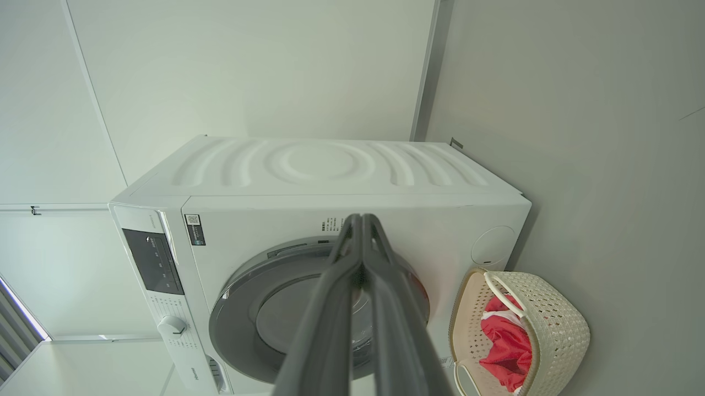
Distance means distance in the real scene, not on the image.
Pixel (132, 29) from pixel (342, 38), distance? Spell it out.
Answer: six hundred twenty-nine millimetres
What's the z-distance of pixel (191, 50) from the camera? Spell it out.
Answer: eight hundred two millimetres
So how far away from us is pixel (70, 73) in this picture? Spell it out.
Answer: seven hundred seventy-four millimetres
